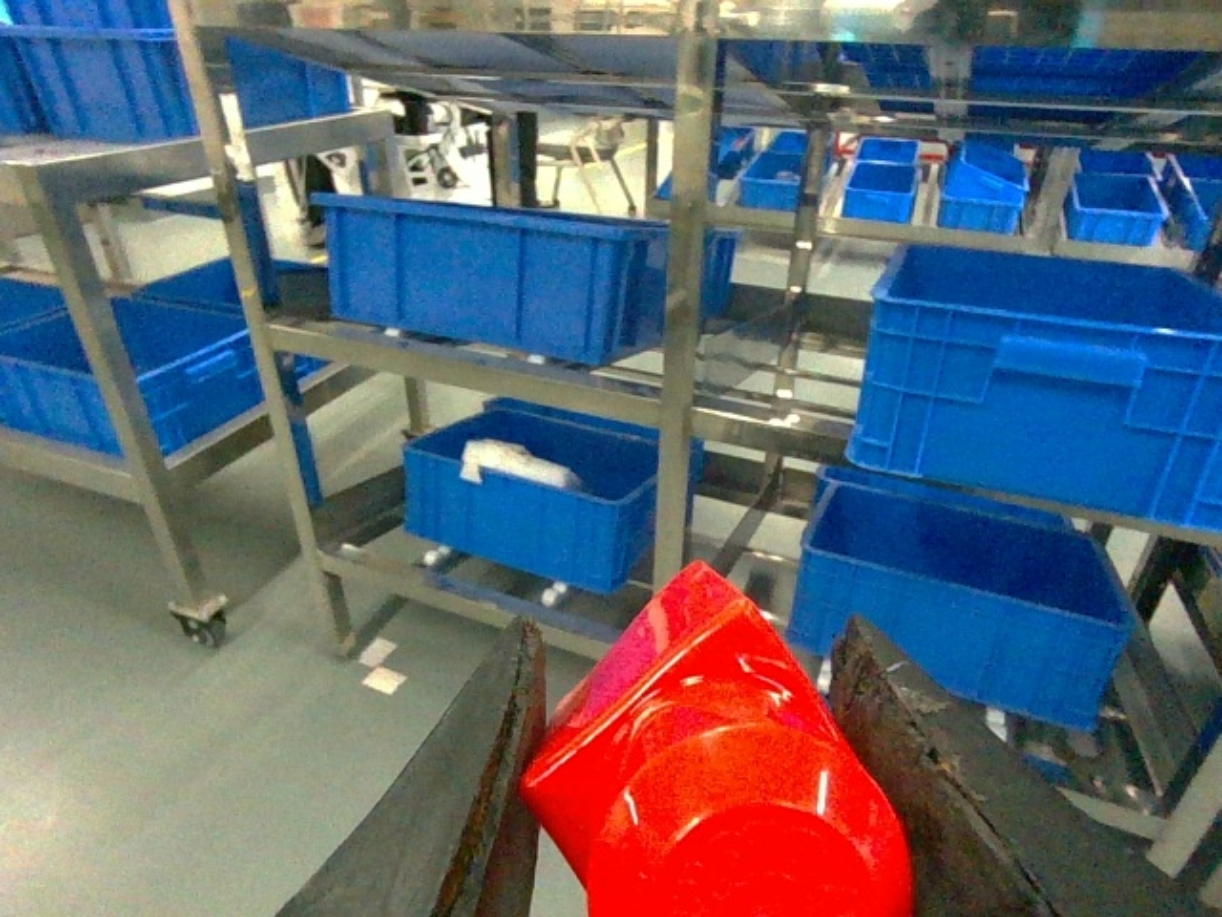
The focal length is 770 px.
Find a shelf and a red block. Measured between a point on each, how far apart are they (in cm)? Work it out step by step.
Shelf: at (686, 287), depth ≈ 83.9 cm
Red block: at (716, 791), depth ≈ 6.7 cm
Gap in the image plane ≈ 24.4 cm
Depth gap = 83.9 - 6.7 = 77.2 cm
Total distance = sqrt(gap in the image plane^2 + depth gap^2) = sqrt(24.4^2 + 77.2^2) = 81.0 cm
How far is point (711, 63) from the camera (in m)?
0.742
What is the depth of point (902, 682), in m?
0.080
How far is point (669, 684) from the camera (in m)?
0.083
